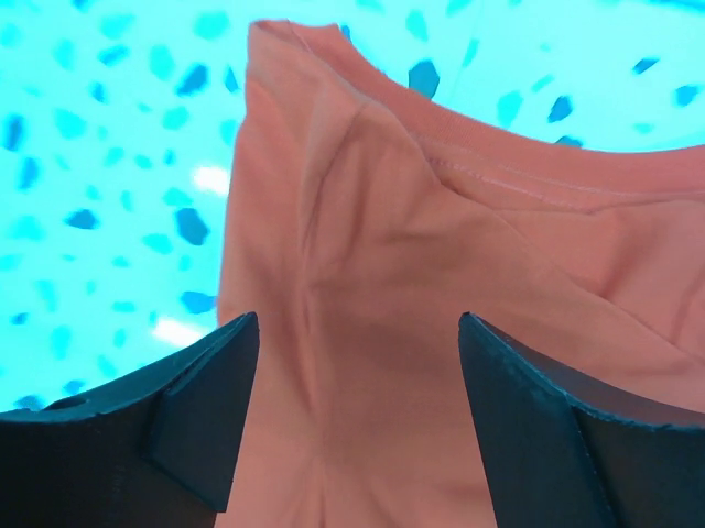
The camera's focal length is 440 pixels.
**Question:** what sideways move puts the gripper in line with the orange t-shirt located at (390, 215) (cm)? Use a full sentence.
**Answer:** Relative to the jaws, the side-to-side position of the orange t-shirt is 1.4 centimetres right.

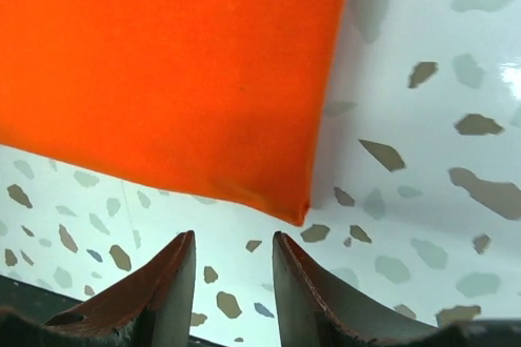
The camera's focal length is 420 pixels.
**Question:** what sideways move puts the gripper in line with the orange cloth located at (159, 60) (cm)? Use a full sentence.
**Answer:** Relative to the jaws, the side-to-side position of the orange cloth is 2.6 centimetres left.

